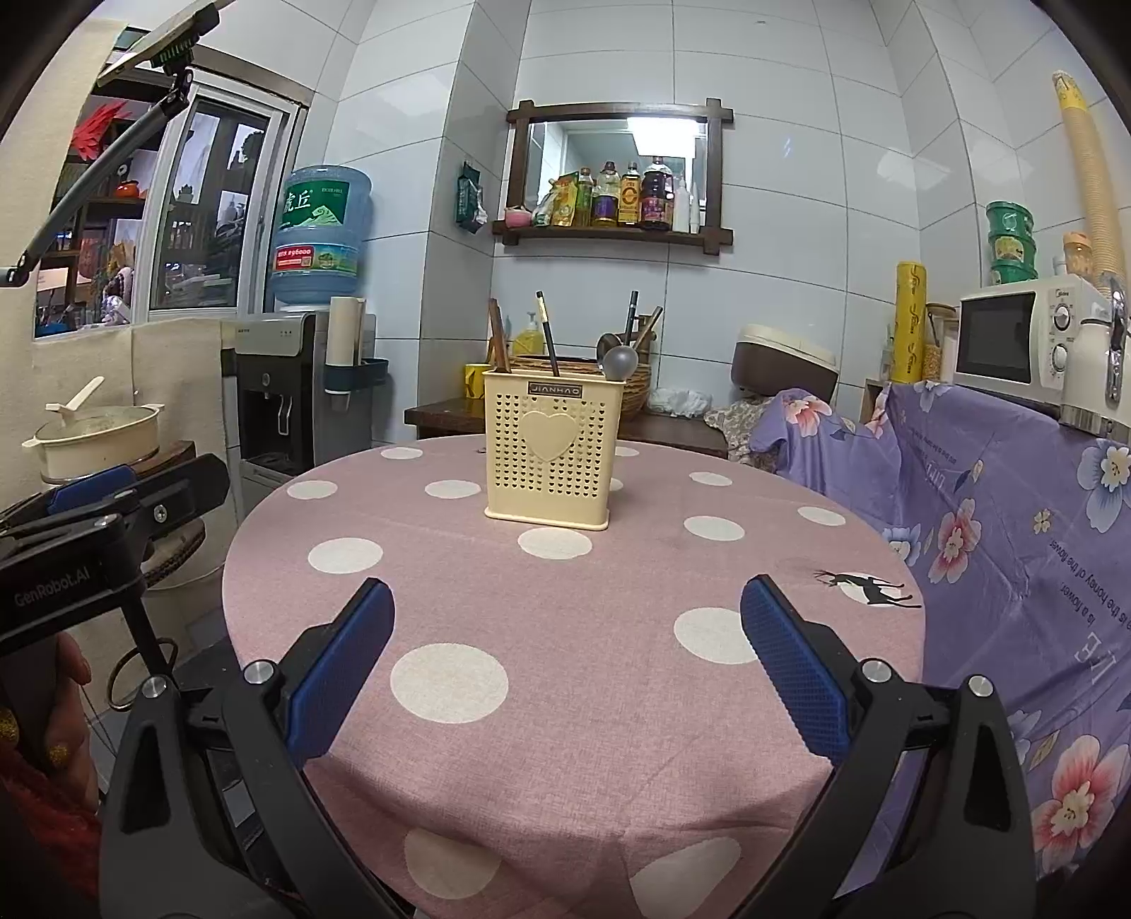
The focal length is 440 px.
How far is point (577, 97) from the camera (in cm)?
116.2
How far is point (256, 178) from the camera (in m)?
0.842
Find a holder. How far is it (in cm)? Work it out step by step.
Pixel: (551, 429)
Opposite edges: (486, 440), (614, 455)
Size in the image = √((614 − 486)² + (455 − 440)²) = 129 px
Real size ≈ 13.1 cm
Distance from the camera = focal length × real size ÷ size in the image = 440 × 13.1 ÷ 129 = 44.7 cm
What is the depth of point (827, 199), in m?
1.038
